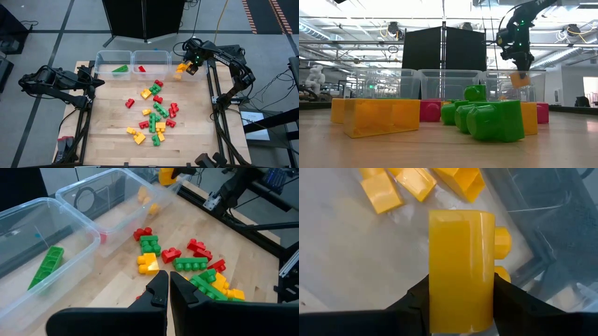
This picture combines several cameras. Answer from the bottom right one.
Seen from the camera, of the yellow block at (460, 270) and point (325, 218) the further one is point (325, 218).
The 3D distance between the yellow block at (460, 270) and point (395, 228) comes to one hundred seventy-four millimetres.
The distance between the camera and point (395, 228) comes out to two hundred twenty-three millimetres.
